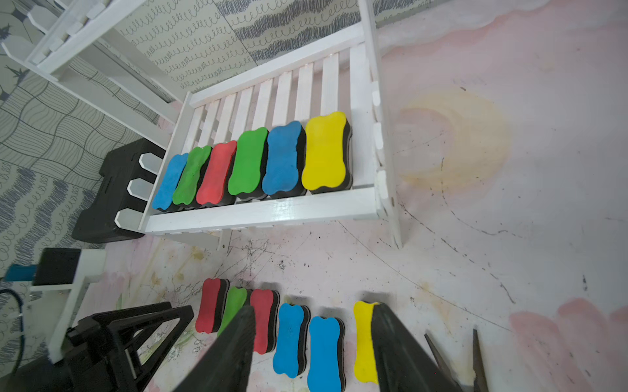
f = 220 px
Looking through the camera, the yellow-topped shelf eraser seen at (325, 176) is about 7.0 in away.
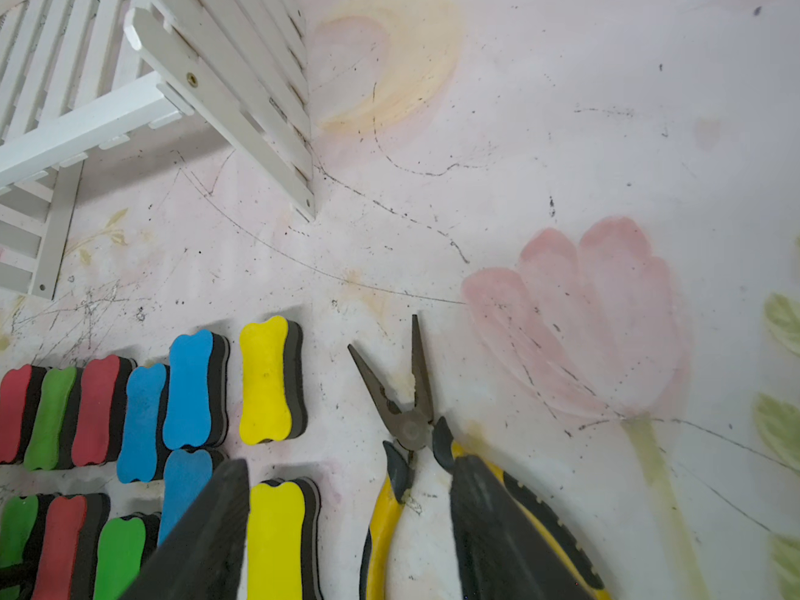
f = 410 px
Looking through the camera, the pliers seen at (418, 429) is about 8.7 in away.
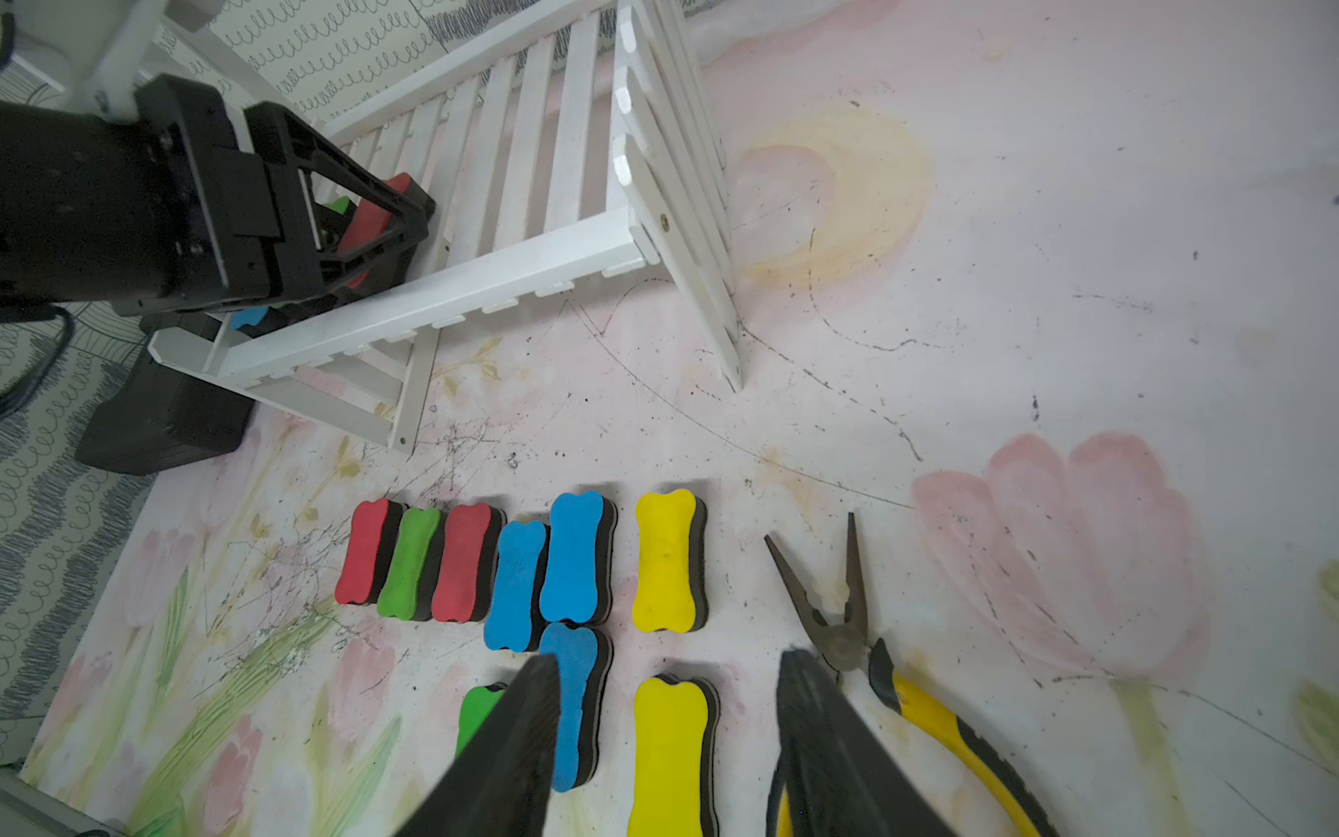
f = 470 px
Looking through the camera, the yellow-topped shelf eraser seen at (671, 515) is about 10.5 in away.
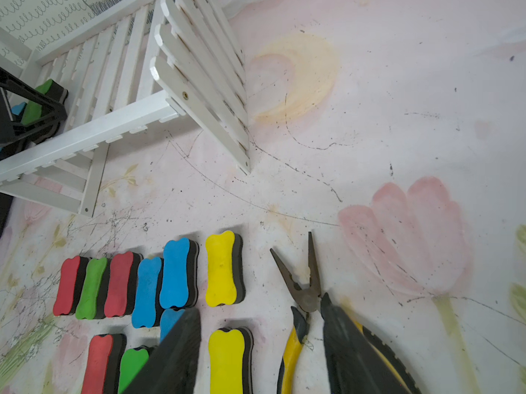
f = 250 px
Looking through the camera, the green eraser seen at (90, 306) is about 12.5 in away.
